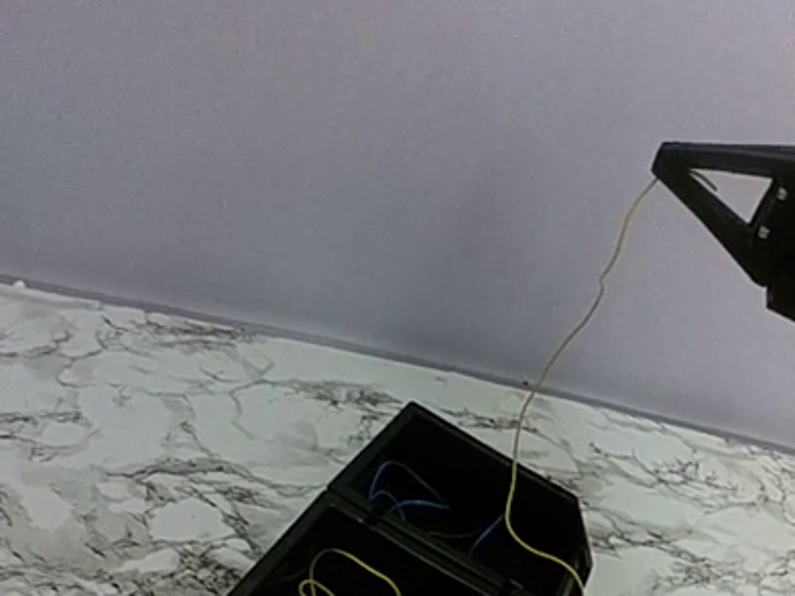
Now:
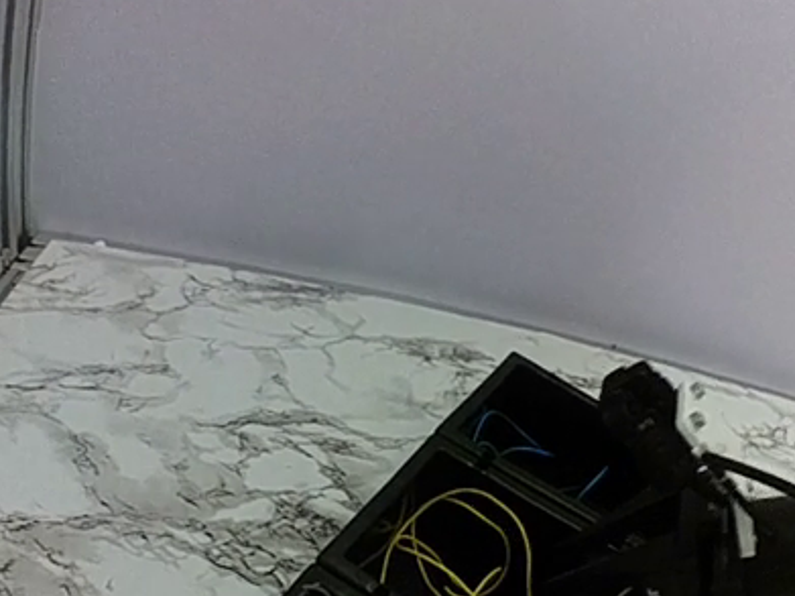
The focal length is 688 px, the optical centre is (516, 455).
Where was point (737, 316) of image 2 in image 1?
[649, 352]
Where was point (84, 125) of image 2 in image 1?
[3, 165]
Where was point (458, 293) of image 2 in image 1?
[369, 333]
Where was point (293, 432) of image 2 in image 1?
[199, 481]
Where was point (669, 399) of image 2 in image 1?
moved
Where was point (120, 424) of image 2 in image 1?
[33, 474]
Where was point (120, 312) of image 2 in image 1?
[36, 357]
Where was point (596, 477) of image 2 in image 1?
[494, 523]
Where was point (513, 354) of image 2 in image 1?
[411, 404]
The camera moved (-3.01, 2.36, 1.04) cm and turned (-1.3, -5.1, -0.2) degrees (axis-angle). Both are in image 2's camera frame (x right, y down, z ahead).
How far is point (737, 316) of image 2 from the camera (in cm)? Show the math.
Match in image 1: (649, 352)
Lens distortion: too large to triangulate
Estimated depth: about 74.8 cm
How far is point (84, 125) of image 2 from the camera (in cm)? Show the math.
Match in image 1: (3, 165)
Lens distortion: too large to triangulate
Estimated depth: about 48.8 cm
